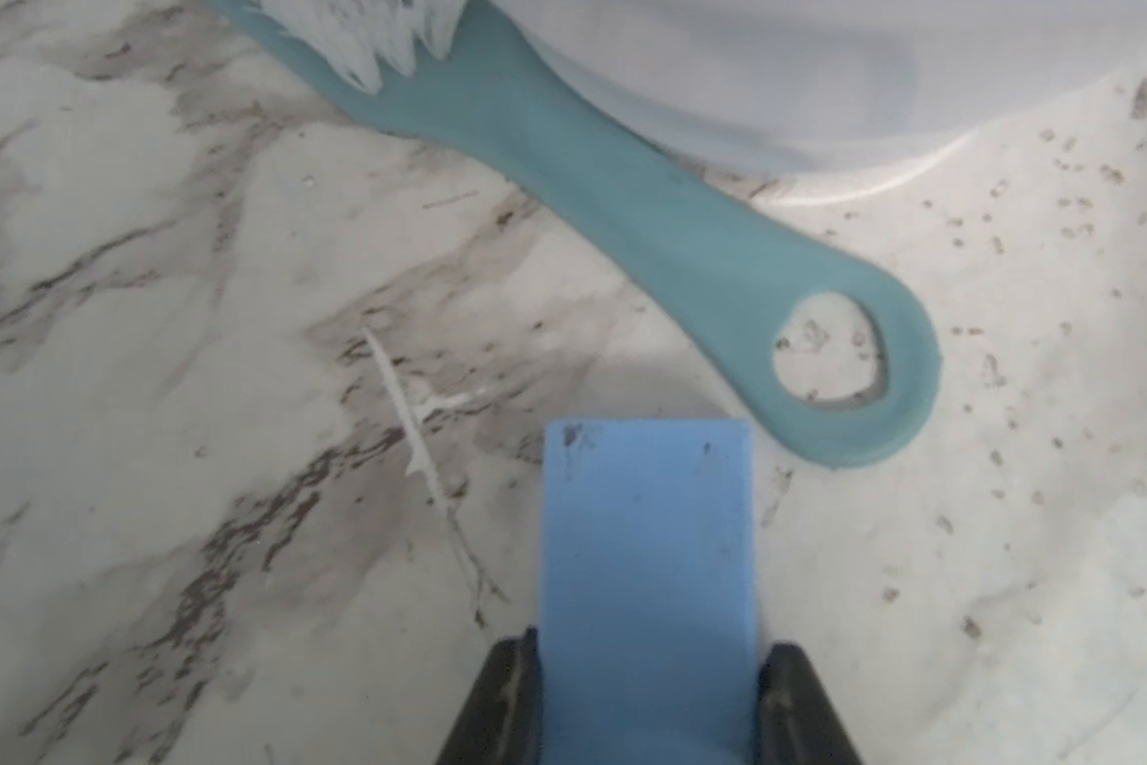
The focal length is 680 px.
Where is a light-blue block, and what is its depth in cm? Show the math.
Location: (648, 617)
Opposite edges: (539, 648), (757, 651)
Apparent size = √((757 - 539)² + (651 - 648)²) = 218 px
True size ≈ 2.6 cm
Depth = focal length × true size / apparent size = 680 × 2.6 / 218 = 8.1 cm
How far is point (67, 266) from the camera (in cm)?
11.7
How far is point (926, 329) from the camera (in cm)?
10.8
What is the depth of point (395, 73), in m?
0.116
